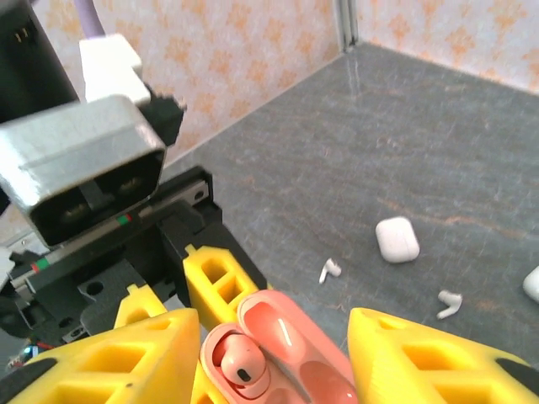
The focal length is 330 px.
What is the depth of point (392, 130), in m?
0.553
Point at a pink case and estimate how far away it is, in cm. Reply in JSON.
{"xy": [290, 340], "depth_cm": 11.9}
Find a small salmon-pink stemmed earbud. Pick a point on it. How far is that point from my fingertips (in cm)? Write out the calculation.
Where the fingertips would meet: pixel (274, 322), depth ≈ 9.3 cm
Small salmon-pink stemmed earbud: pixel (240, 358), depth ≈ 11.6 cm
Ahead = object depth - fingertip depth = 11.6 - 9.3 = 2.3 cm
Right of the fingertips ≈ -1.2 cm
Down from the fingertips ≈ 2.1 cm
Straight-line distance = sqrt(ahead^2 + right^2 + down^2) = sqrt(2.3^2 + (-1.2)^2 + 2.1^2) = 3.3 cm
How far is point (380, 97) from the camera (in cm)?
62.2
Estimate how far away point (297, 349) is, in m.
0.118
